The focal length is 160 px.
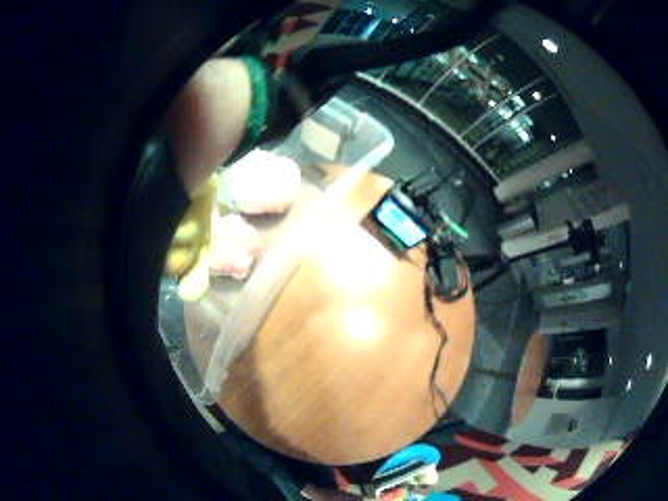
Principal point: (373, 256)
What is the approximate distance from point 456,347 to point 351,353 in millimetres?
308

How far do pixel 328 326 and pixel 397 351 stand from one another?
168mm

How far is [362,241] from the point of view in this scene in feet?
1.242

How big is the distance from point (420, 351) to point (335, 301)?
24.4 centimetres

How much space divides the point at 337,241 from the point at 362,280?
10.7 cm

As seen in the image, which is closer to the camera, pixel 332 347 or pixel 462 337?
pixel 332 347

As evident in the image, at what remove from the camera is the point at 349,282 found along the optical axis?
340mm

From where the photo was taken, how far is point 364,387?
0.273 m

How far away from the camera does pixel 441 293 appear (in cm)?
41.1

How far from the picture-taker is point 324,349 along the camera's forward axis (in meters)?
0.275

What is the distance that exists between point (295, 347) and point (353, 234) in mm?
276

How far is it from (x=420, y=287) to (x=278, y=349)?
35.5cm

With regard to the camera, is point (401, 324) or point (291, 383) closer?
point (291, 383)

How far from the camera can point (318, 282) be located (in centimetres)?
31.4

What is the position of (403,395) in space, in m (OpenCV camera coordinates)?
(0.072, 0.334, 0.291)

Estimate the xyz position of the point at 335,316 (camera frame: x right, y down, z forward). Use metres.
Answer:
(-0.079, 0.123, 0.307)

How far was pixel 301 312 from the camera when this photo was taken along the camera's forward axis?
0.929 feet

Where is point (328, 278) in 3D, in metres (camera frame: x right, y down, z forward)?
(-0.094, 0.048, 0.325)

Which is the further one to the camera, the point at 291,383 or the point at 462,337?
the point at 462,337

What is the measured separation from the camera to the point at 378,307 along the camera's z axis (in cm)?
34.7

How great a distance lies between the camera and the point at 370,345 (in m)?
0.312
